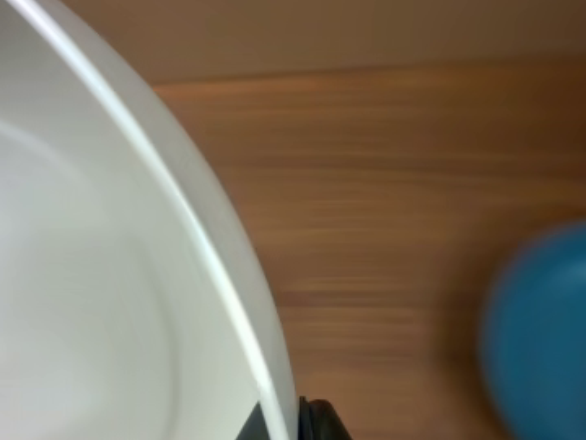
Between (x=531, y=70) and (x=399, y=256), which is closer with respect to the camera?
(x=399, y=256)

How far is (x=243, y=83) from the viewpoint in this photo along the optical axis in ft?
1.72

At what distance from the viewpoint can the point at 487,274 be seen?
0.43m

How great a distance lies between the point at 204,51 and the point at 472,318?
0.33 meters

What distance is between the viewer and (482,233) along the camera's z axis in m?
0.44

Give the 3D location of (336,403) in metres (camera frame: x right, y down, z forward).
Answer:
(0.033, 0.139, 0.399)

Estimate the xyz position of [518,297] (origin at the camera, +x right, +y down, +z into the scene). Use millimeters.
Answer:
(170, 58, 392)

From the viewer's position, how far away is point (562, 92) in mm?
491

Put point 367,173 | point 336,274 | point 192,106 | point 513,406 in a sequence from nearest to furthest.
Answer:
point 513,406 → point 336,274 → point 367,173 → point 192,106

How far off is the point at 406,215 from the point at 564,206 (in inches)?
5.32

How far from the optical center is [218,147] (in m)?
0.50

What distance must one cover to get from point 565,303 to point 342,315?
17.5cm

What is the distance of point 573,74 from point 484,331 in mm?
271

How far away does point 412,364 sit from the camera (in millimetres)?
405

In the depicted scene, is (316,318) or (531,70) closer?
(316,318)

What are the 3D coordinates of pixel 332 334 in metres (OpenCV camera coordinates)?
(0.032, 0.091, 0.419)

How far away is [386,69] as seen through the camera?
1.698 ft

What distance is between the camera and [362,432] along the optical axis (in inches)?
15.29

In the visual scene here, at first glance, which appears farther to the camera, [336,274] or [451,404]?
[336,274]

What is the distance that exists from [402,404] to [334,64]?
1.042ft

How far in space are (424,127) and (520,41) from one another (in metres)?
0.12

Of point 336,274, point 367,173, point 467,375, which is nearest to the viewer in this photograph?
point 467,375

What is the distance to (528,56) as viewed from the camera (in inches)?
20.05
